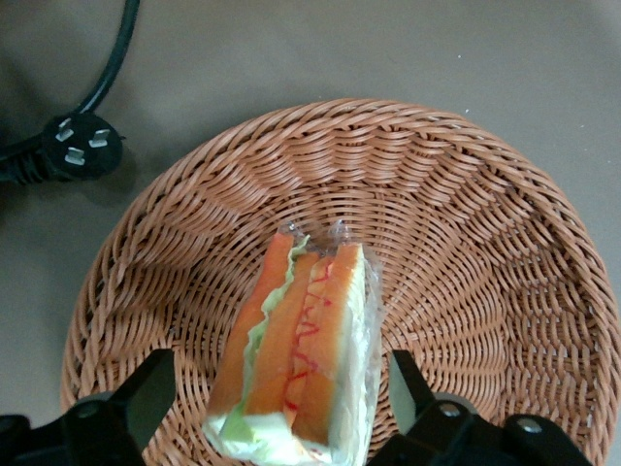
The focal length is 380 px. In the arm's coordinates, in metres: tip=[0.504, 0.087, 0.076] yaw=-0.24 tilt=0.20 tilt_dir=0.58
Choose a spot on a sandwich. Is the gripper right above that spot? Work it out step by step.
Sandwich: pixel (296, 364)
Where the gripper would land: (285, 358)
Error right in the image ≈ 0.001 m
Error up in the image ≈ 0.010 m
Image right, in the arm's axes = (cos(yaw), sin(yaw)) = (cos(-0.24), sin(-0.24)) = (0.971, -0.238)
Image up, in the arm's axes = (-sin(yaw), cos(yaw)) = (0.238, 0.971)
Move = error right * image right + error up * image up = 0.001 * (0.971, -0.238) + 0.010 * (0.238, 0.971) = (0.003, 0.009) m
Target = tip + move = (0.504, 0.087) + (0.003, 0.009) = (0.507, 0.096) m
Distance to move = sqrt(0.003^2 + 0.009^2) = 0.009 m
Lined up (within 0.02 m)? 0.009 < 0.02, so yes
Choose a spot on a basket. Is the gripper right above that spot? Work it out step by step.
Basket: pixel (466, 244)
Where the gripper would land: (285, 358)
Error right in the image ≈ 0.120 m
Error up in the image ≈ 0.046 m
Image right, in the arm's axes = (cos(yaw), sin(yaw)) = (cos(-0.24), sin(-0.24)) = (0.971, -0.238)
Image up, in the arm's axes = (-sin(yaw), cos(yaw)) = (0.238, 0.971)
Move = error right * image right + error up * image up = 0.120 * (0.971, -0.238) + 0.046 * (0.238, 0.971) = (0.127, 0.016) m
Target = tip + move = (0.504, 0.087) + (0.127, 0.016) = (0.631, 0.103) m
Distance to move = sqrt(0.127^2 + 0.016^2) = 0.128 m
Lined up (within 0.02 m)? 0.128 >= 0.02, so no
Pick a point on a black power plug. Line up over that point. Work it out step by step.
Black power plug: pixel (81, 146)
Where the gripper would land: (285, 358)
Error right in the image ≈ -0.104 m
Error up in the image ≈ 0.102 m
Image right, in the arm's axes = (cos(yaw), sin(yaw)) = (cos(-0.24), sin(-0.24)) = (0.971, -0.238)
Image up, in the arm's axes = (-sin(yaw), cos(yaw)) = (0.238, 0.971)
Move = error right * image right + error up * image up = -0.104 * (0.971, -0.238) + 0.102 * (0.238, 0.971) = (-0.077, 0.124) m
Target = tip + move = (0.504, 0.087) + (-0.077, 0.124) = (0.427, 0.211) m
Distance to move = sqrt((-0.077)^2 + 0.124^2) = 0.146 m
Lined up before moving (within 0.02 m)? 0.146 >= 0.02, so no
